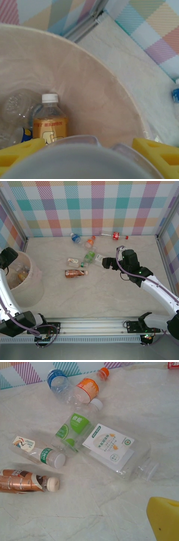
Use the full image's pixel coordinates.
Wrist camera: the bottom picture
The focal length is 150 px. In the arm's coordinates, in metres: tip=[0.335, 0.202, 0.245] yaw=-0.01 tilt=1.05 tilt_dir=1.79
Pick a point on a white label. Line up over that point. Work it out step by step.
White label: at (112, 449)
Where the gripper would land: (119, 528)
Gap right in the picture ≈ 0.018 m, ignoring height (the point only appears left of the landing spot because of the viewpoint)
Gap up in the picture ≈ 0.133 m
Picture right, in the arm's axes = (cos(yaw), sin(yaw)) = (cos(-0.01), sin(-0.01)) = (1.000, -0.010)
Picture up, in the arm's axes = (-sin(yaw), cos(yaw)) = (0.010, 1.000)
Move = gap right × picture right + gap up × picture up = 0.018 × (1.000, -0.010) + 0.133 × (0.010, 1.000) = (0.019, 0.133) m
Goal = tip + move = (0.335, 0.202) + (0.019, 0.133) = (0.354, 0.335) m
Length of the move = √(0.019² + 0.133²) = 0.134 m
Lined up already (within 0.02 m)? 0.134 ≥ 0.02, so no
